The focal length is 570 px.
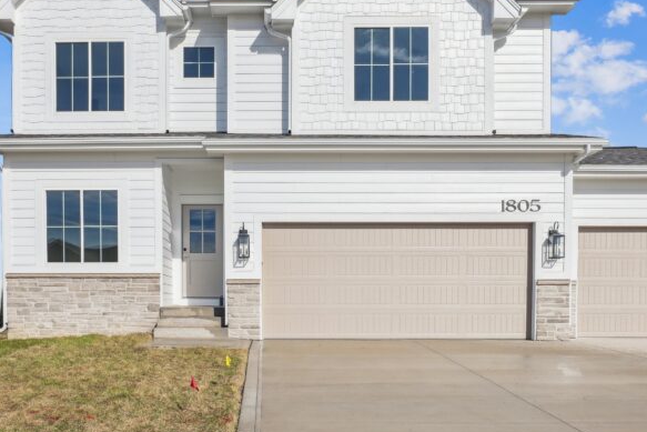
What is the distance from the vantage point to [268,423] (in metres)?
5.82

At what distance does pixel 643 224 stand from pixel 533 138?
3.61 metres

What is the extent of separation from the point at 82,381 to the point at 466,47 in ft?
34.8

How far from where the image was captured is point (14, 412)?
5.91m

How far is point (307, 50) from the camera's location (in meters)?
13.1

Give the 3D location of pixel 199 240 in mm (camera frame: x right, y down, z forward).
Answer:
(-2974, 590, 13454)

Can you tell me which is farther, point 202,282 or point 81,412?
point 202,282

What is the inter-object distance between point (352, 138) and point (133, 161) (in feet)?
15.5

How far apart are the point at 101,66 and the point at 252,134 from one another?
382 cm

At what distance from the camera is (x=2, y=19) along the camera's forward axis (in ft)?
41.8

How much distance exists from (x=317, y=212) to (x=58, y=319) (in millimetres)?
6115

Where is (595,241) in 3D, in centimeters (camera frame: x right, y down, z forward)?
(611, 61, 1341)

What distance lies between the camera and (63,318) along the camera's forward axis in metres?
12.0

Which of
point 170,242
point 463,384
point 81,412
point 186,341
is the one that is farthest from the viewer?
point 170,242

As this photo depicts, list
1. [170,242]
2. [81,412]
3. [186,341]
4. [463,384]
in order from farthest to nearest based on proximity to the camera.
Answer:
[170,242]
[186,341]
[463,384]
[81,412]

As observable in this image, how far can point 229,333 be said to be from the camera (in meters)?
11.6

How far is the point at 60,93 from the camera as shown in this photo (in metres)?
12.8

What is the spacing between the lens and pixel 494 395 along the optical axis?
23.5 ft

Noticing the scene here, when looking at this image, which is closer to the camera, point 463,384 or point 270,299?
point 463,384

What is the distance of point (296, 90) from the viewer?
13.0 metres

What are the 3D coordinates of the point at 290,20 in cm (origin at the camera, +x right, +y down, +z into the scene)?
(-76, -426, 1287)

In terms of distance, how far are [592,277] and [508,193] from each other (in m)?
2.99
